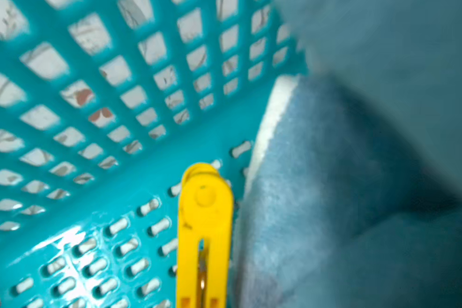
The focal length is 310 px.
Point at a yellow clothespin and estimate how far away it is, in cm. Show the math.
Location: (205, 200)
Opposite edges: (177, 271), (227, 275)
Size in pixels = √((227 - 177)² + (275 - 271)²) = 50 px
Actual size ≈ 1.3 cm
Distance from the camera = focal length × actual size / size in pixels = 310 × 1.3 / 50 = 8.1 cm
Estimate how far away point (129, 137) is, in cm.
11.1
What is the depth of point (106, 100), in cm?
8.7
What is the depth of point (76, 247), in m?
0.132
